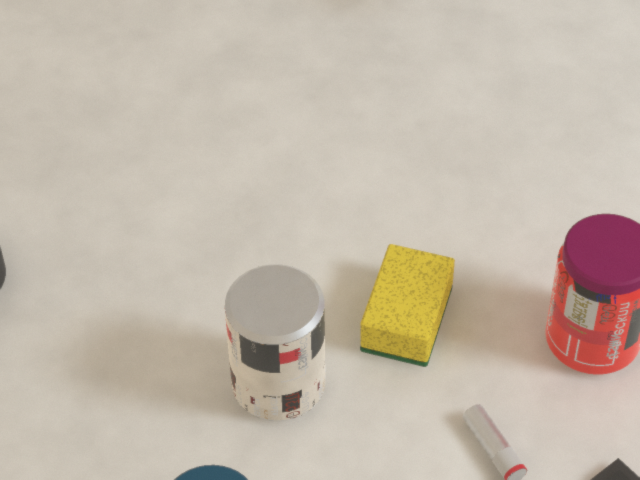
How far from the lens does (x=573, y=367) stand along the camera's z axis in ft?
4.239

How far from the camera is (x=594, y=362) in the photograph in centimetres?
127.8

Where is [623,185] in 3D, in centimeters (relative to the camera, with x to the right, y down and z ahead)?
(26.4, -4.7, 142.3)

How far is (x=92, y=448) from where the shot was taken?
1.258 m

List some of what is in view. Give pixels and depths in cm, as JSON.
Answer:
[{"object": "battery", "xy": [494, 443], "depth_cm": 123.7}, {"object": "sponge", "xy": [407, 305], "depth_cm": 129.4}]

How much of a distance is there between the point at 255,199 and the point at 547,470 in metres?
0.356

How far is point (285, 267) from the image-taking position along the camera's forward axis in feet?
4.032

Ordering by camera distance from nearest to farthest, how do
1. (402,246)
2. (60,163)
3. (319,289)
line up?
1. (319,289)
2. (402,246)
3. (60,163)

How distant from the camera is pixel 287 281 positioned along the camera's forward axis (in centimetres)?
122.0

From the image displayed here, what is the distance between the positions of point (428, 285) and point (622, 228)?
164mm

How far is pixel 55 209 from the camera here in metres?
1.412

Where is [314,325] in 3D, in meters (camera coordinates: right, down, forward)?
(-0.004, 0.063, 1.199)

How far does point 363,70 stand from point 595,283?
0.395 metres

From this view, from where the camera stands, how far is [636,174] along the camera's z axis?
143.1cm

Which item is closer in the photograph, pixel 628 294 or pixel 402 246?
pixel 628 294

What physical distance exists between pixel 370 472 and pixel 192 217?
294mm

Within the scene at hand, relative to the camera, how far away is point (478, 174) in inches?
56.42

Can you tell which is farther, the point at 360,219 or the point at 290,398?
the point at 360,219
